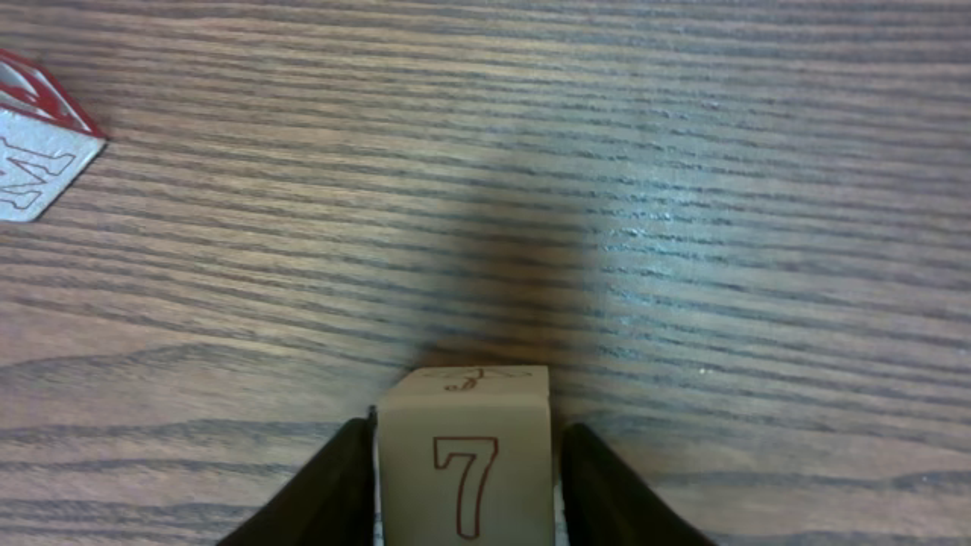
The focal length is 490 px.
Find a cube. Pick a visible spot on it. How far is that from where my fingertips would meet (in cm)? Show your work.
Where the fingertips would meet: at (480, 452), depth ≈ 9.5 cm
Cube: at (463, 416), depth ≈ 7.9 cm
Ahead = object depth - fingertip depth = 7.9 - 9.5 = -1.6 cm
Right of the fingertips ≈ -0.3 cm
Down from the fingertips ≈ -1.2 cm
Distance = sqrt(ahead^2 + right^2 + down^2) = sqrt((-1.6)^2 + (-0.3)^2 + (-1.2)^2) = 2.0 cm
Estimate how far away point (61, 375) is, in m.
0.13
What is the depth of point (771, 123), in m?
0.11
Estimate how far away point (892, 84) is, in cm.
10.3
